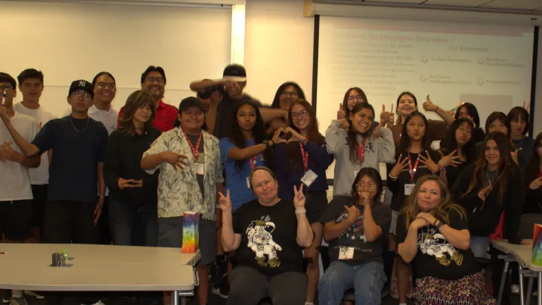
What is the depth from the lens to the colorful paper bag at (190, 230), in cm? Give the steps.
Edges: (191, 211), (189, 253)
Physical span parallel to the image plane ≈ 22.2 cm
Apparent span = sqrt((191 - 189)^2 + (253 - 211)^2) = 42 px
Focal length ≈ 630 px
Distance from the camera = focal length * physical span / apparent span = 630 * 22.2 / 42 = 333.0 cm
